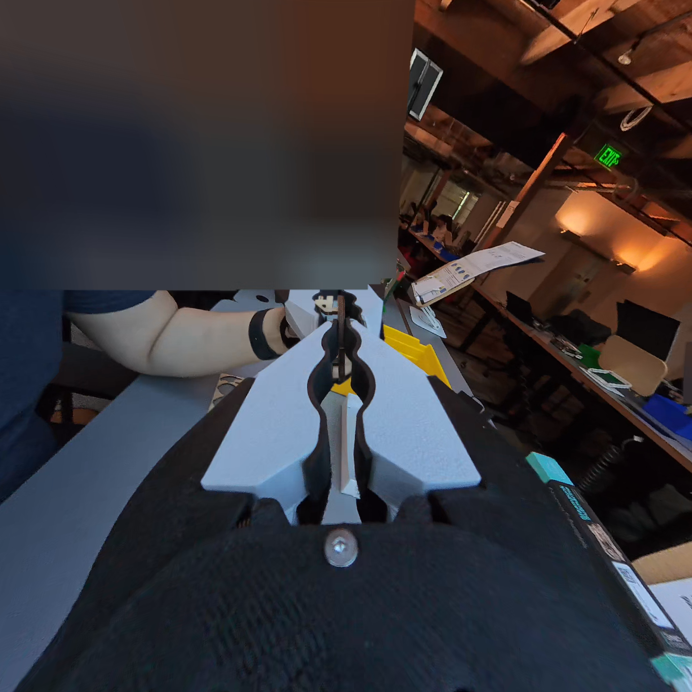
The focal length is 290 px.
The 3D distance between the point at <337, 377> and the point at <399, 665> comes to 0.122 m.
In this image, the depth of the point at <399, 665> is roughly 0.039 m.
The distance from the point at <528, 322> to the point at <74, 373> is 2.657 m.
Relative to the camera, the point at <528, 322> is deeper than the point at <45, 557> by 2.069 m.
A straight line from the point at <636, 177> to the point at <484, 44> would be 3.092 m long.
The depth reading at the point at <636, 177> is 4.510 m.
